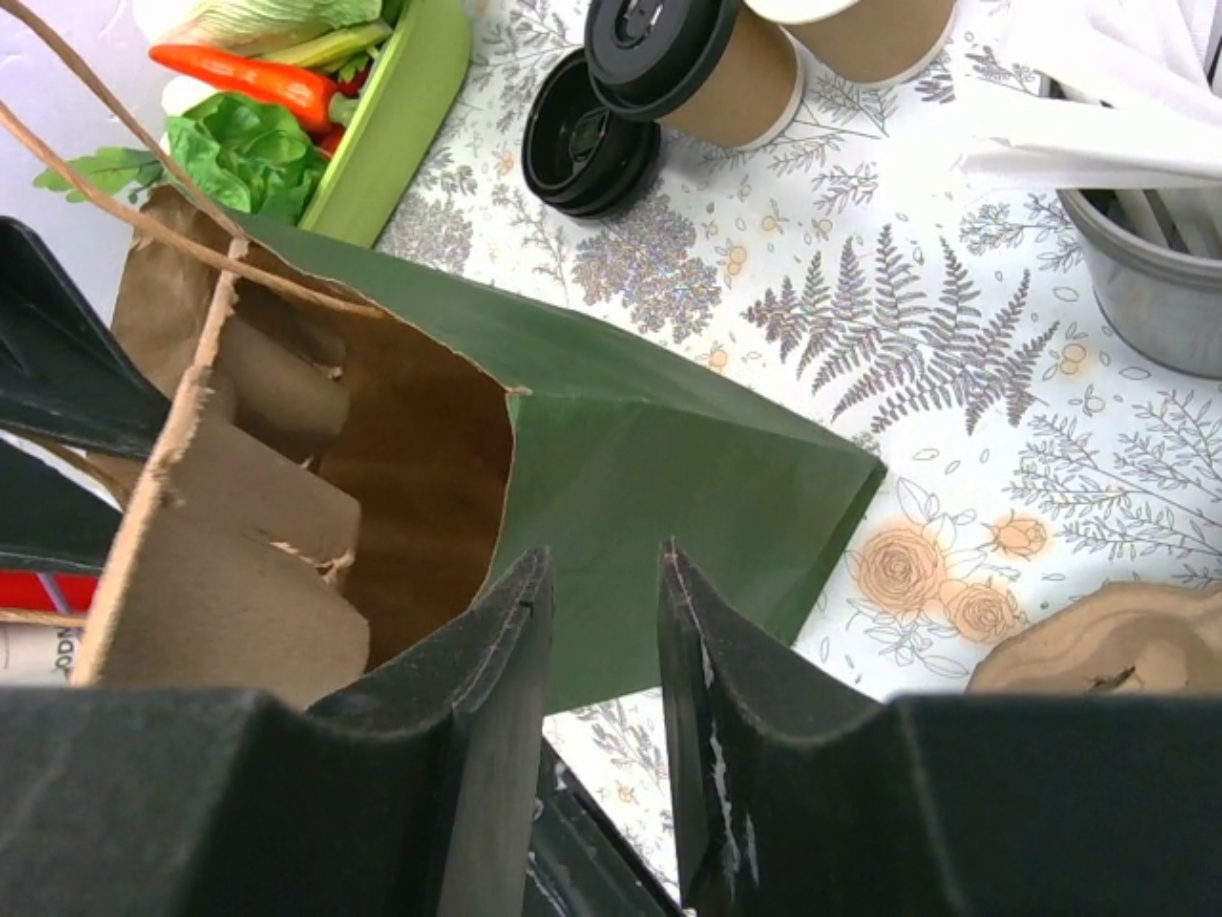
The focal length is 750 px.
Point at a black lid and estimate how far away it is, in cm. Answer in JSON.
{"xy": [587, 161], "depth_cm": 42.7}
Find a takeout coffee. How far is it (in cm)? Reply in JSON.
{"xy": [701, 67], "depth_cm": 33.9}
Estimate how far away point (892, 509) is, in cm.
37.0
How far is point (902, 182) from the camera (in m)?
0.377
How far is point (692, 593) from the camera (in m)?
0.116
